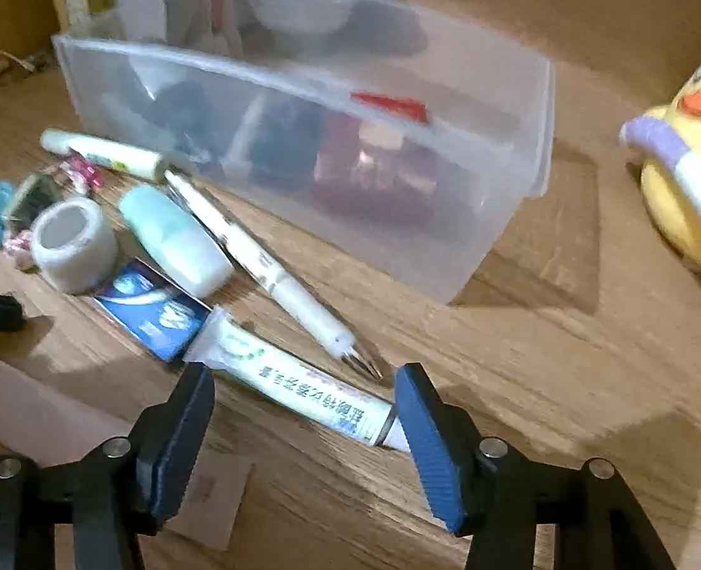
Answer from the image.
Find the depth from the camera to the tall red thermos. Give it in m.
I can't see the tall red thermos here.
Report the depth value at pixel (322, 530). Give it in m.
0.109 m
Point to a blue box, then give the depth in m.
(152, 314), 0.136 m
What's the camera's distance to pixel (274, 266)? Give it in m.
0.152 m
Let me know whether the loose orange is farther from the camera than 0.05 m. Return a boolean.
I can't find the loose orange in this picture.
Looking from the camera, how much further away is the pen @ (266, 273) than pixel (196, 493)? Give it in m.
0.042 m
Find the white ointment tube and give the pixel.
(297, 381)
